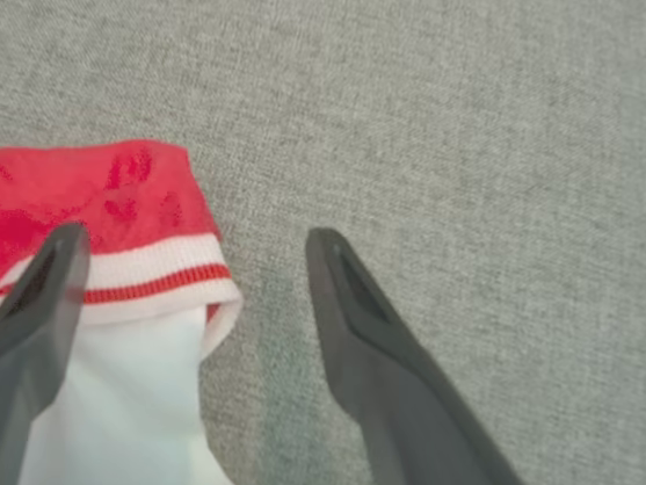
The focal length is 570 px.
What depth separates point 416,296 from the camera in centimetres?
15.0

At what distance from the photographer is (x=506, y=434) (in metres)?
0.150

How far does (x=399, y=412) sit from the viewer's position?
77 mm

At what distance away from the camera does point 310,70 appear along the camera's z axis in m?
0.155

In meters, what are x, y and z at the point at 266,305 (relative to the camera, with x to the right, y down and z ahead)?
(-0.013, 0.015, 0.136)

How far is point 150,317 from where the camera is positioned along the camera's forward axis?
117mm

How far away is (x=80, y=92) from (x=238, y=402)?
0.083m

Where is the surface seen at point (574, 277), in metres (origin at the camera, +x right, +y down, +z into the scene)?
(0.063, 0.009, 0.167)

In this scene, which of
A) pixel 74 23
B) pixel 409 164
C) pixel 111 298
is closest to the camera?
pixel 111 298

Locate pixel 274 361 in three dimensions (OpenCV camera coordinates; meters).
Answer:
(-0.011, 0.027, 0.134)

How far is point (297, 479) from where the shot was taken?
0.427 feet

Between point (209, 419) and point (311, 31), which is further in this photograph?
point (311, 31)

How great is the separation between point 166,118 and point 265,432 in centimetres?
7.7

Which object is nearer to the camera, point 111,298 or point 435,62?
point 111,298

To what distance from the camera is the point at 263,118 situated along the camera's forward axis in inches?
5.77

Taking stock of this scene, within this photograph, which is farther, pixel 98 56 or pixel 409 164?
pixel 409 164

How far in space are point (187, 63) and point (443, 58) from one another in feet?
0.242

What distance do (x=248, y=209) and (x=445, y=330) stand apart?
5.5 cm

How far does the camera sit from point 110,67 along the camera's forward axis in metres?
0.135

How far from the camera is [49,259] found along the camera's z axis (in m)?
0.090

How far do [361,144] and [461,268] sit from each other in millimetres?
39

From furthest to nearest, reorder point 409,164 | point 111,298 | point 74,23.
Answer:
point 409,164 → point 74,23 → point 111,298

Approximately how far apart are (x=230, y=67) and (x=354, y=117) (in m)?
0.036
